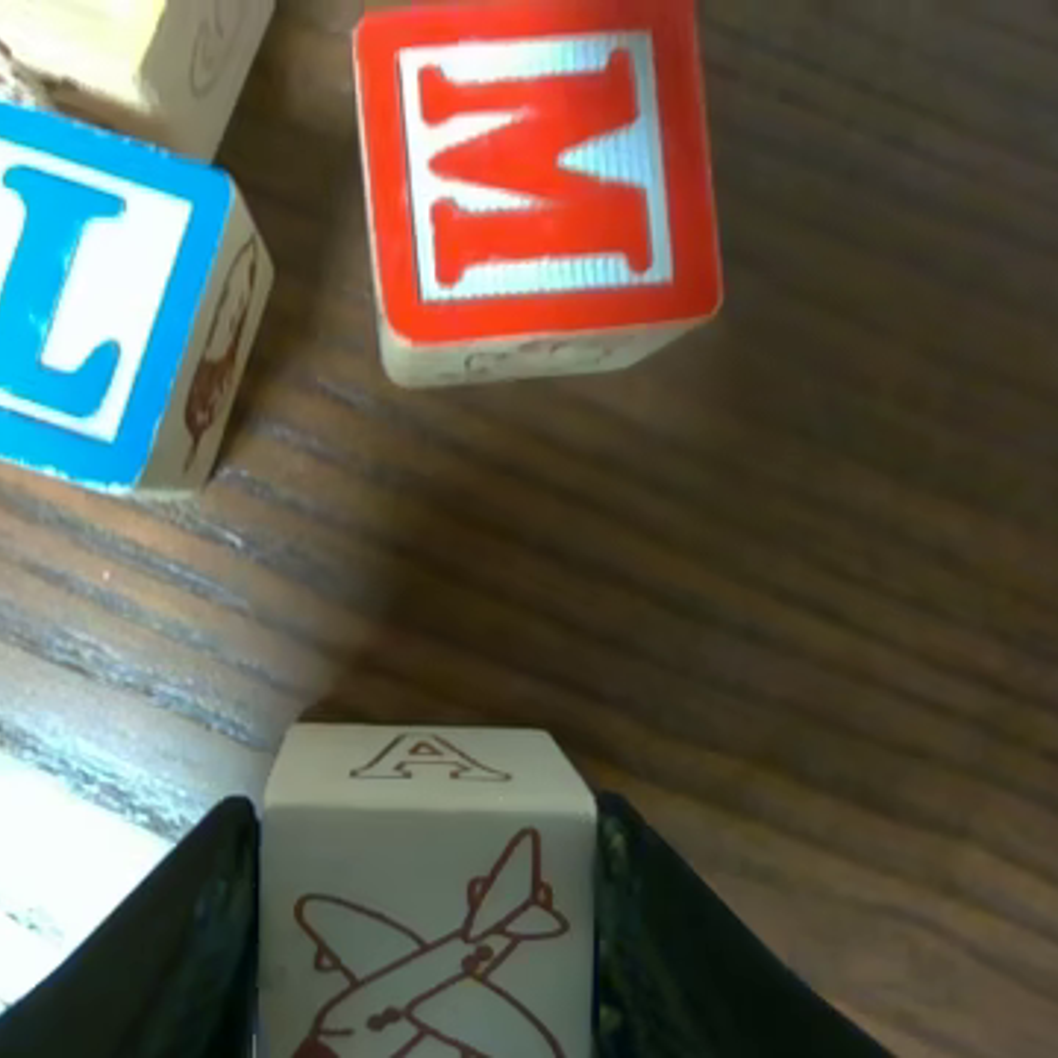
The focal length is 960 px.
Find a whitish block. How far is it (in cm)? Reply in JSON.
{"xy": [427, 821], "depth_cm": 8.4}
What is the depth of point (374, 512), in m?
0.114
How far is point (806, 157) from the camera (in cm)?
11.5
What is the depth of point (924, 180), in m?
0.115
